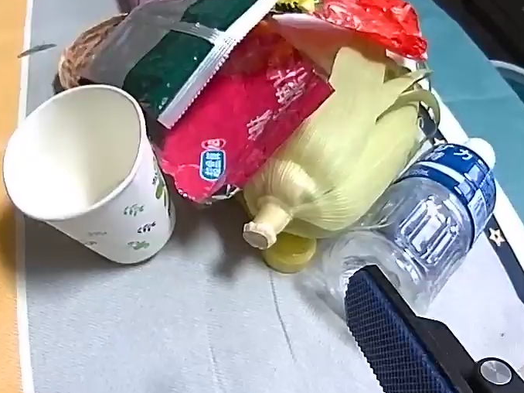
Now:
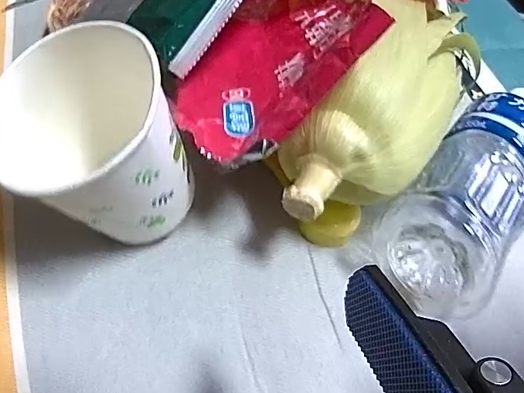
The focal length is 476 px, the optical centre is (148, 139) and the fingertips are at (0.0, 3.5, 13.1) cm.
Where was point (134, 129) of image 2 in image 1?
[124, 172]
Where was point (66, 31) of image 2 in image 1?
[73, 90]
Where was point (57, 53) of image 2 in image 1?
[66, 109]
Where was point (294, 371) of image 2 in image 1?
[252, 374]
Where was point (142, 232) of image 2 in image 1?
[130, 254]
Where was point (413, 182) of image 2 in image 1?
[356, 221]
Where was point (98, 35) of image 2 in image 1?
[99, 96]
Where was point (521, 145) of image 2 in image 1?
[459, 191]
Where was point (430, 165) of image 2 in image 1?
[375, 207]
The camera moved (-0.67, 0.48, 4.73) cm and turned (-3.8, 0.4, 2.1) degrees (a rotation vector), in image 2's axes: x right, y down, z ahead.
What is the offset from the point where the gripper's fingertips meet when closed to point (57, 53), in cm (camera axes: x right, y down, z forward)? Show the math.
Same point in image 1: (66, 109)
Lens distortion: small
Corrected for the turn = (66, 109) rotated by (3.8, -0.4, -2.1) degrees = (60, 80)
Disparity in y = 80 - 53 = 27 px
Pixels from centre = 80 - 139 = -59 px
Depth = (focal length × move down - pixels from centre × move ahead) / disparity = (476 × 0.48 - (-59) × 4.73) / 27 = (228.48 - (-279.07)) / 27 = 507.55 / 27 = 18.8 cm
Right of the camera = (x - centre x) × depth / focal length = (57 - 148) × 18.8 / 476 = -3.6 cm
Down from the camera = (y - centre y) × depth / focal length = (53 - 139) × 18.8 / 476 = -3.4 cm
Offset = (right, down, depth) - fingertips = (-3.6, -3.4, 18.8) - (0.0, 3.5, 13.1) = (-3.6, -6.9, 5.7) cm
Between the fingers? no
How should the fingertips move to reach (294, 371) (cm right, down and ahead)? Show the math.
Same point in image 1: (252, 374)
Lens distortion: too large to triangulate
Depth ≈ 17.8 cm
Right of the camera ≈ 6.2 cm
Down from the camera ≈ 9.9 cm
Offset = (right, down, depth) - fingertips = (6.2, 9.9, 17.8) - (0.0, 3.5, 13.1) = (6.2, 6.4, 4.7) cm
Between the fingers? no
